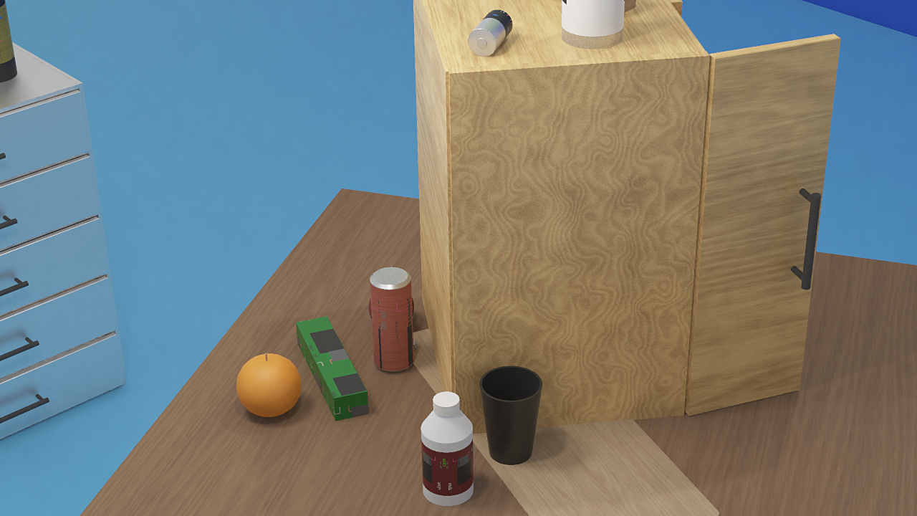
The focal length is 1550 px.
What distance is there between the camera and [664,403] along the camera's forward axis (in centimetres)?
194.1

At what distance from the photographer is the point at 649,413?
1946 mm

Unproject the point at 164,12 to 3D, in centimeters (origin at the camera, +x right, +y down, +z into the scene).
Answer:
(-104.7, -87.4, 553.5)

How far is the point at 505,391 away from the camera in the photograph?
1883 mm

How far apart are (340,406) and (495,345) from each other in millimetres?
224

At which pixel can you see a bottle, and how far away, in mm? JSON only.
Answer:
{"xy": [447, 453], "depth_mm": 1768}

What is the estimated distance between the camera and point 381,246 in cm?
233.7

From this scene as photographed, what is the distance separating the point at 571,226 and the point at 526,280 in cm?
8.5

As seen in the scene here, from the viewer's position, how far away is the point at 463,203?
5.776ft

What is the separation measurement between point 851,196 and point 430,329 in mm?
2437

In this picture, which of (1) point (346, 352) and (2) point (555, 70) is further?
(1) point (346, 352)

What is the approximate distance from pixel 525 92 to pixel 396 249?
0.668m

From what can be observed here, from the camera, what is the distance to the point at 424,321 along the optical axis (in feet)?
7.064

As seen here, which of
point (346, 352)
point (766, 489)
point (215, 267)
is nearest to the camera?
point (766, 489)

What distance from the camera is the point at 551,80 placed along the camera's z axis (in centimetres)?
170.0

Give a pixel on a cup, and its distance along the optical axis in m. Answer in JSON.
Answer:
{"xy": [511, 412], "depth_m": 1.818}

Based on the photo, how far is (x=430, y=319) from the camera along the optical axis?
6.908 feet

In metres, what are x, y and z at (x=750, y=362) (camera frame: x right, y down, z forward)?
(0.365, 0.130, 1.941)

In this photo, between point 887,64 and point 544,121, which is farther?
point 887,64
